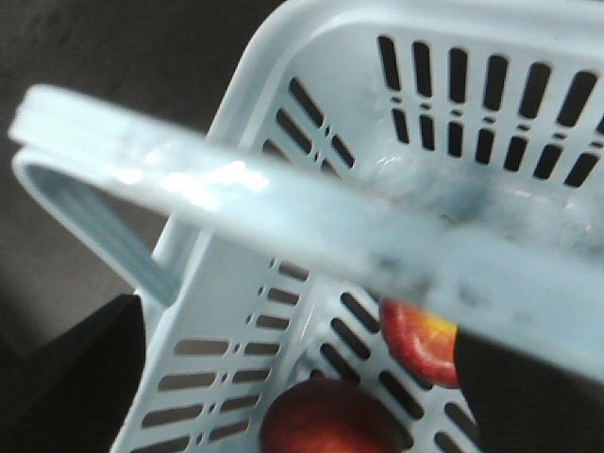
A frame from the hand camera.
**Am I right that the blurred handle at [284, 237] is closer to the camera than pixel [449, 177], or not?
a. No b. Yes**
b

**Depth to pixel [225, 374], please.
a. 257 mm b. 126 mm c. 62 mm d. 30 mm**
a

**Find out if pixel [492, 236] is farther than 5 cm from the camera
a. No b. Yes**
b

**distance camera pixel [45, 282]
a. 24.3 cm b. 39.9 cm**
b

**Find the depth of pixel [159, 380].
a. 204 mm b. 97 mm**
a

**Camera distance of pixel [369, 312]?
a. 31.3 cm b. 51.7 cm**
a

